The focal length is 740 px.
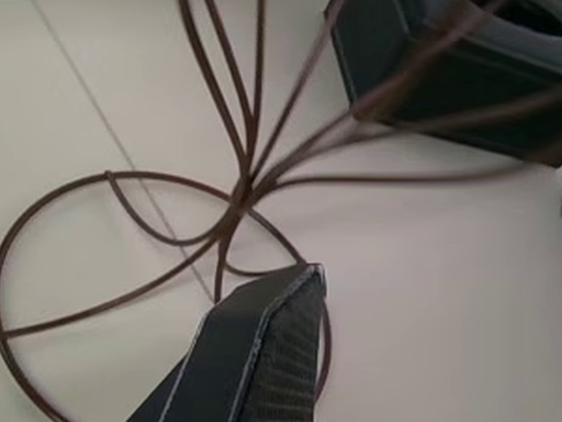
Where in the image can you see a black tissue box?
[478,36]

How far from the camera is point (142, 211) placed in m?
0.375

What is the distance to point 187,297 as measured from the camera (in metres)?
0.352

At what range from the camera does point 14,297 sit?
0.322 metres

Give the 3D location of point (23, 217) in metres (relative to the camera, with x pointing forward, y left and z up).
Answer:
(0.341, 0.111, -0.003)

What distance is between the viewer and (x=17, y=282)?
32.7 centimetres

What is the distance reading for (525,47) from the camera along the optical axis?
1.578 ft

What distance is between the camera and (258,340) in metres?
0.074

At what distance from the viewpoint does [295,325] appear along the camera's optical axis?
0.085 metres

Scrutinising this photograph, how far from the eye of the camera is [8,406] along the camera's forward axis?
296 mm

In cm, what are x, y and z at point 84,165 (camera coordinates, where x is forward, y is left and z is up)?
(38.2, 9.4, 2.2)
